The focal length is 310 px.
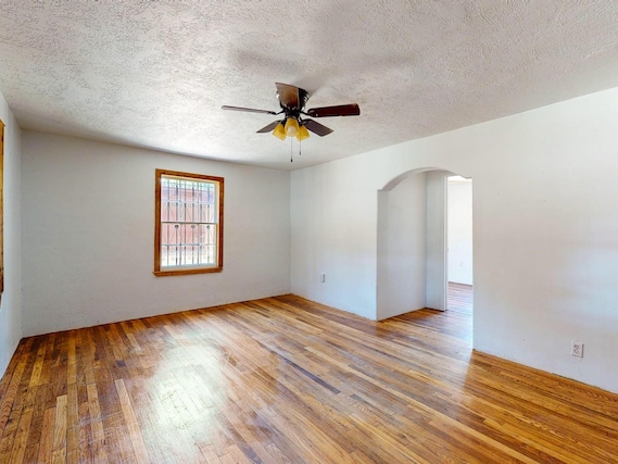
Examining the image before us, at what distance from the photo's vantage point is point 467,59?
6.67 feet

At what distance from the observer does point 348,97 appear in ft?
8.65

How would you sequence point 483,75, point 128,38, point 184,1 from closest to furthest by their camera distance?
point 184,1 < point 128,38 < point 483,75

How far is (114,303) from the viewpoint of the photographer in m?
4.23

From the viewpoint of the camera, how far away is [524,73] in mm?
2193

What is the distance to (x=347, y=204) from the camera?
15.8ft

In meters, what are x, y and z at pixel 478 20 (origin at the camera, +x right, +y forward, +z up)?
(0.92, 1.66, 1.15)

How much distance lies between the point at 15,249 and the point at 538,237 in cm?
525

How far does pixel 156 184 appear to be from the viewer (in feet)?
14.9

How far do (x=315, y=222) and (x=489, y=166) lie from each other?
2897 mm

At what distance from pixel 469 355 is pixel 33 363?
168 inches

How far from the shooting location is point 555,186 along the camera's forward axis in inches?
108

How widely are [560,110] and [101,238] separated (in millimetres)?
5320

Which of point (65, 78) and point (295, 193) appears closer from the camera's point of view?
point (65, 78)

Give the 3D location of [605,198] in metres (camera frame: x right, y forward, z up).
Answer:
(2.42, 2.50, 0.27)

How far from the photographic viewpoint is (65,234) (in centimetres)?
389

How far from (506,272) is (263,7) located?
3.07 m

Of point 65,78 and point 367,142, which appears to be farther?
point 367,142

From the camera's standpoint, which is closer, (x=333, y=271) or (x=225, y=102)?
(x=225, y=102)

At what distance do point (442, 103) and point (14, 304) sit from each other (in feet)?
15.3

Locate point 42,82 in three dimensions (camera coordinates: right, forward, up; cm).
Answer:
(-207, 242, 116)

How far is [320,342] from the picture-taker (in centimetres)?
350

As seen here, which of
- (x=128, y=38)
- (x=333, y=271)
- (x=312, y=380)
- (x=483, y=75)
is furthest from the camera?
(x=333, y=271)
